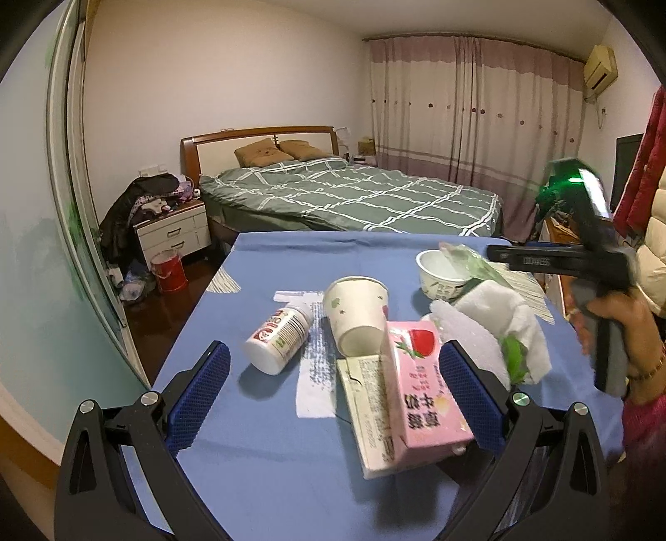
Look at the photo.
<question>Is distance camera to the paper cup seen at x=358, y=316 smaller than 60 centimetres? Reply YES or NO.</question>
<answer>YES</answer>
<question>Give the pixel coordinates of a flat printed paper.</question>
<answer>x=316, y=375</answer>
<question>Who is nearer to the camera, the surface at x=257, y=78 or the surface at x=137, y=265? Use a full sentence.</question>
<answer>Depth-wise, of the surface at x=257, y=78 and the surface at x=137, y=265, the nearer is the surface at x=137, y=265.</answer>
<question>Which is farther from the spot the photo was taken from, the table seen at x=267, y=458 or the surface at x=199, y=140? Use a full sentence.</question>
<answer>Of the table seen at x=267, y=458 and the surface at x=199, y=140, the camera is farther from the surface at x=199, y=140.</answer>
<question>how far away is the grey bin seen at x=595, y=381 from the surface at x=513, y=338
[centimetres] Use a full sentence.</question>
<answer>No grey bin in view, so I can't say.</answer>
